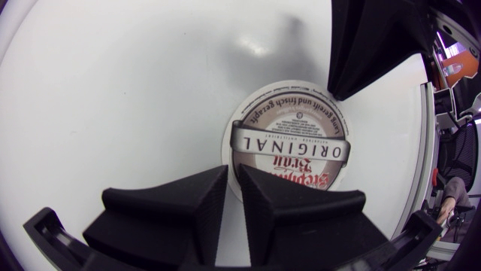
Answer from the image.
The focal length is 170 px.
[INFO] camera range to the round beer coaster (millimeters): 116
